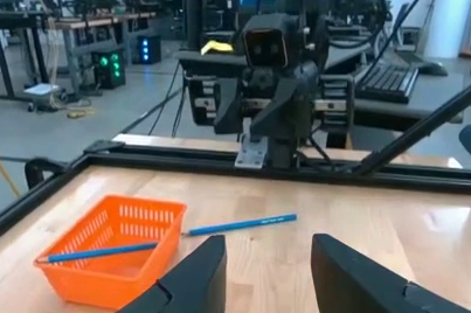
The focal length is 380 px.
(1) If the orange basket at (103,282) were slid sideways to the nearer side edge of the photo, which edge would it reach, left or right?
[1] right
[2] left
Solution: [2]
(2) Splitting the photo down the middle, which half would be safe to throw away if the orange basket at (103,282) is needed, right or left?
[1] right
[2] left
Solution: [1]
